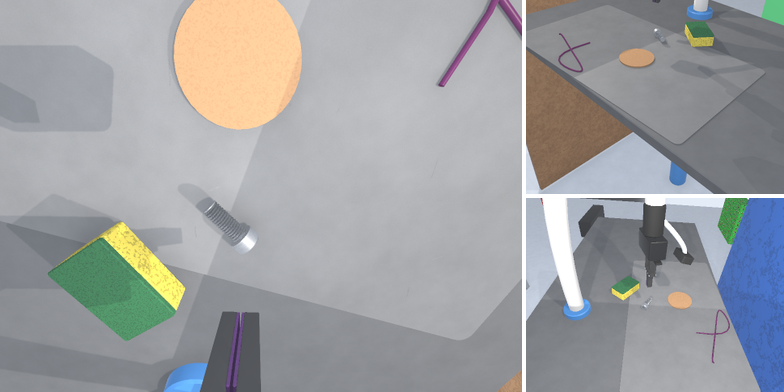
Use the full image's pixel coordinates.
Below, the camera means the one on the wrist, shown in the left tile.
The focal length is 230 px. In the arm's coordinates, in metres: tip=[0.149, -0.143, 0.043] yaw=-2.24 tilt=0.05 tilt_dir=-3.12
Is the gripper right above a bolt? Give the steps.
Bolt: at (232, 228)
Going straight down, the gripper lands at: (248, 232)
Error right in the picture ≈ -0.013 m
Error up in the picture ≈ 0.004 m
Picture right, in the arm's axes = (cos(yaw), sin(yaw)) = (cos(-2.24), sin(-2.24)) = (-0.620, -0.784)
Picture up, in the arm's axes = (-sin(yaw), cos(yaw)) = (0.784, -0.620)
Move = error right · picture right + error up · picture up = -0.013 · (-0.620, -0.784) + 0.004 · (0.784, -0.620) = (0.011, 0.008) m
New position = tip + move = (0.149, -0.143) + (0.011, 0.008) = (0.160, -0.135) m
Distance to move = √(0.011² + 0.008²) = 0.014 m
Lined up (within 0.02 m)? 0.014 < 0.02, so yes
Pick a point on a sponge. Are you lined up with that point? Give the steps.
Sponge: at (121, 283)
Going straight down, the gripper lands at: (248, 232)
Error right in the picture ≈ -0.110 m
Error up in the picture ≈ -0.041 m
Picture right, in the arm's axes = (cos(yaw), sin(yaw)) = (cos(-2.24), sin(-2.24)) = (-0.620, -0.784)
Picture up, in the arm's axes = (-sin(yaw), cos(yaw)) = (0.784, -0.620)
Move = error right · picture right + error up · picture up = -0.110 · (-0.620, -0.784) + (-0.041) · (0.784, -0.620) = (0.036, 0.112) m
New position = tip + move = (0.149, -0.143) + (0.036, 0.112) = (0.185, -0.031) m
Distance to move = √(0.036² + 0.112²) = 0.118 m
Lined up (within 0.02 m)? 0.118 ≥ 0.02, so no
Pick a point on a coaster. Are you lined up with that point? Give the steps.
Coaster: at (237, 60)
Going straight down, the gripper lands at: (248, 232)
Error right in the picture ≈ -0.008 m
Error up in the picture ≈ 0.136 m
Picture right, in the arm's axes = (cos(yaw), sin(yaw)) = (cos(-2.24), sin(-2.24)) = (-0.620, -0.784)
Picture up, in the arm's axes = (-sin(yaw), cos(yaw)) = (0.784, -0.620)
Move = error right · picture right + error up · picture up = -0.008 · (-0.620, -0.784) + 0.136 · (0.784, -0.620) = (0.112, -0.078) m
New position = tip + move = (0.149, -0.143) + (0.112, -0.078) = (0.261, -0.221) m
Distance to move = √(0.112² + (-0.078)²) = 0.136 m
Lined up (within 0.02 m)? 0.136 ≥ 0.02, so no
